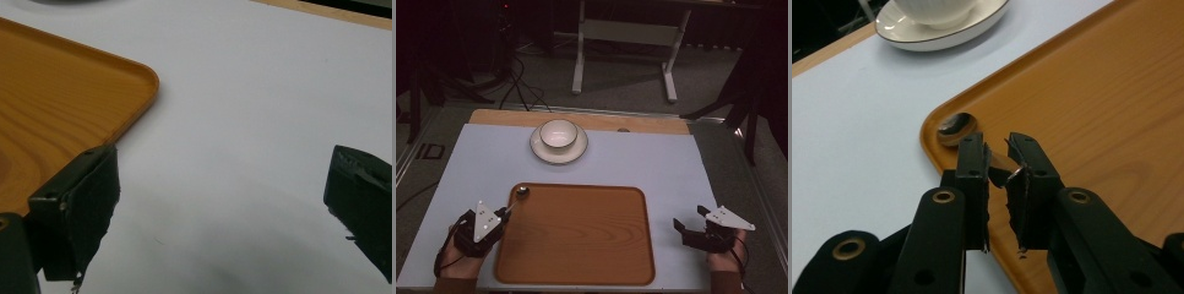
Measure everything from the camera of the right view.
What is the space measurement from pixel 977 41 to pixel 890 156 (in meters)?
0.174

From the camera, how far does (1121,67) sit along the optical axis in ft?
0.785

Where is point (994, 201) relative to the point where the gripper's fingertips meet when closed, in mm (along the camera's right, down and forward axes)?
(2, 30, 71)

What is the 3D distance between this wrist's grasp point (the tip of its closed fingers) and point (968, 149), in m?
0.020

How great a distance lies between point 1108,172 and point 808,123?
1.002 feet

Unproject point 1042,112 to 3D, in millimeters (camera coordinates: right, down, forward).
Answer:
(45, -29, 225)

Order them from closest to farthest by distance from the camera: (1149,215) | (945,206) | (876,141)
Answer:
1. (945,206)
2. (1149,215)
3. (876,141)

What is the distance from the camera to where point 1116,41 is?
26.1 cm

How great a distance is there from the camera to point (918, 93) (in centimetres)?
27.8

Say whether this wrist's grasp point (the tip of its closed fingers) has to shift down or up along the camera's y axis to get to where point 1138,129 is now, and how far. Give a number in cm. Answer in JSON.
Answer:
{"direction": "up", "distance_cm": 2.0}

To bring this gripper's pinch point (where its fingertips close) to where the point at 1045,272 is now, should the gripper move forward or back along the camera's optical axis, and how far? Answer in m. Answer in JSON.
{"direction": "forward", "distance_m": 0.039}

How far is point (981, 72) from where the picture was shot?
0.278 m

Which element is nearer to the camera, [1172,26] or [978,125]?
[978,125]

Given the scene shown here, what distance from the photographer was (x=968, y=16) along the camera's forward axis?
33.1 cm

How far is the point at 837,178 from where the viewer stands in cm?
22.9

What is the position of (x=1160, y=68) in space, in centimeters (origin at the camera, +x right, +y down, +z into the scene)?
(14.3, -6.5, 23.0)

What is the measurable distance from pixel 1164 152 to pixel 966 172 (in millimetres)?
161

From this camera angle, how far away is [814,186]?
22.8cm

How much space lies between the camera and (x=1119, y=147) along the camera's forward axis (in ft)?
0.630

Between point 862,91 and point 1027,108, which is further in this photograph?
point 862,91

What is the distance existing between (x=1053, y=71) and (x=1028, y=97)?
39 mm

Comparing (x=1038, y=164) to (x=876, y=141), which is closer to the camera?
(x=1038, y=164)

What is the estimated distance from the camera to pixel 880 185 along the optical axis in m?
0.214

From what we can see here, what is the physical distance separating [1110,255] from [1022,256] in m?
0.114

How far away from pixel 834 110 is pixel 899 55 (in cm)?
10.5

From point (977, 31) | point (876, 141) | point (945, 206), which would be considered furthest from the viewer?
point (977, 31)

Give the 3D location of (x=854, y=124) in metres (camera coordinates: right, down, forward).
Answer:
(-0.139, -0.024, 0.268)
